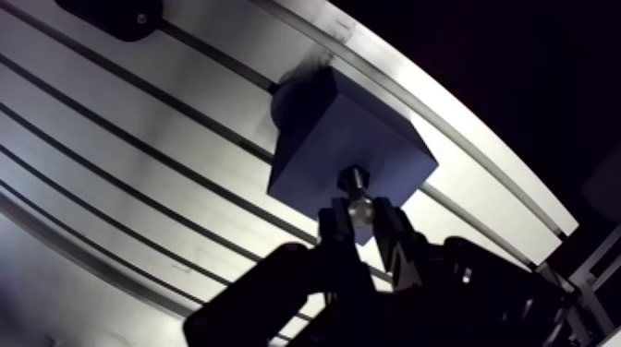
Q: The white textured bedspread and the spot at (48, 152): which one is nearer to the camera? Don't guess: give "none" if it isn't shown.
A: none
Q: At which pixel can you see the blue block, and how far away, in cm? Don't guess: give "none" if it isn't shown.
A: (324, 138), 19.2 cm
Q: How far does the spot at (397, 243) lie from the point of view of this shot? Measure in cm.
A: 13.7 cm
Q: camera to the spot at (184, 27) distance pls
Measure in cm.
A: 22.8 cm
